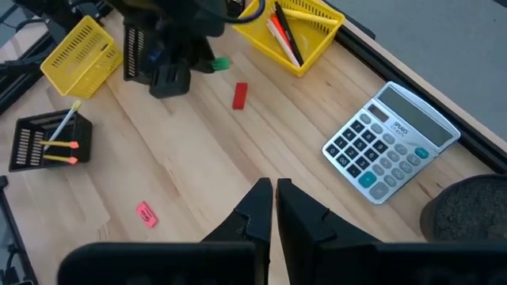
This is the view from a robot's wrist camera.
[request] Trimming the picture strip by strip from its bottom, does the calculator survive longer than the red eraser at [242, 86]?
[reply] No.
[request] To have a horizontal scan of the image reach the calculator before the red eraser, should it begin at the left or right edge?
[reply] Right.
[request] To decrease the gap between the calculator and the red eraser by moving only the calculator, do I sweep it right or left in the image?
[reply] Left.
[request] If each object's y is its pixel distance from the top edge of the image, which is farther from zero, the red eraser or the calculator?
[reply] The calculator.
